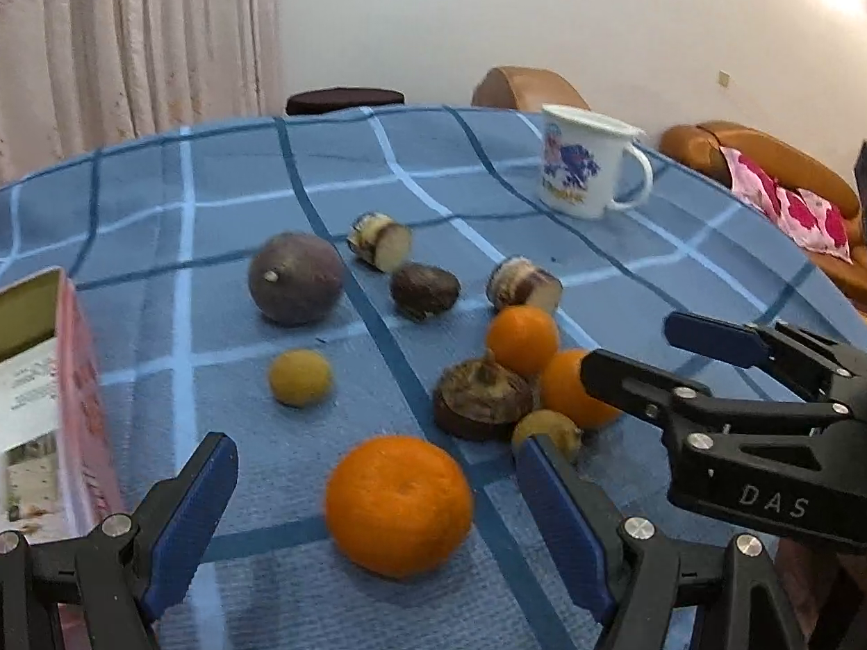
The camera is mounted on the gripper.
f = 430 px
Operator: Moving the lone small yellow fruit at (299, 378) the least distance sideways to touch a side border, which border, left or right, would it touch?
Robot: left
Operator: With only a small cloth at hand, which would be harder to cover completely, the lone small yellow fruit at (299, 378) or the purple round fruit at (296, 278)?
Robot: the purple round fruit
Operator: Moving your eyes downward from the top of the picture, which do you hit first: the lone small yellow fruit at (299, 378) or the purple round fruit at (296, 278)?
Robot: the purple round fruit
